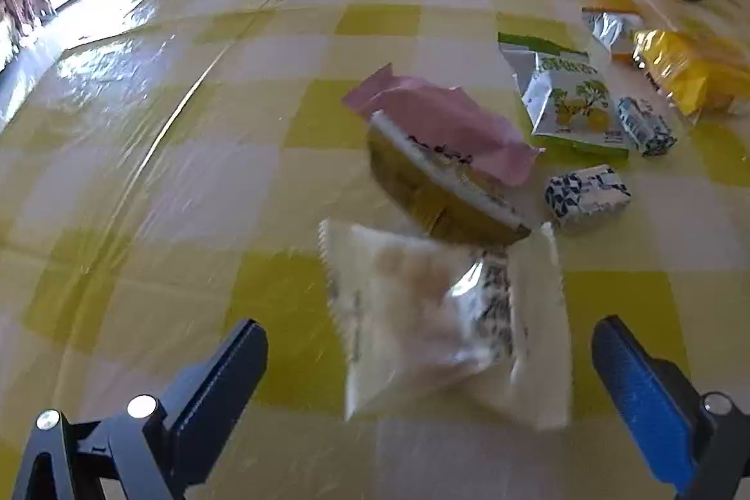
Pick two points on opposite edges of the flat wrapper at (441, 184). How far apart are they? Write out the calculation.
Physical size ~ 2.1 cm
Edges: (414, 220), (457, 166)
Size in the image = sqrt((457 - 414)**2 + (220 - 166)**2) = 69 px
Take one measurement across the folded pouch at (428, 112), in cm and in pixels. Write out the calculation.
Physical size ~ 8.1 cm
Edges: (363, 81), (534, 162)
Size in the image = sqrt((534 - 363)**2 + (162 - 81)**2) = 189 px
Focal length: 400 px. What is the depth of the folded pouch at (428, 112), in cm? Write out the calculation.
Depth = focal length * physical size / size in the image = 400 * 8.1 / 189 = 17.1 cm
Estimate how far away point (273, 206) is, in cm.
15.4
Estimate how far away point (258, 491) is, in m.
0.09
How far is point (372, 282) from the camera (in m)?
0.11
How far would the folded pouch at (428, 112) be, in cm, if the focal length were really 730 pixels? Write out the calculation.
Depth = focal length * physical size / size in the image = 730 * 8.1 / 189 = 31.3 cm
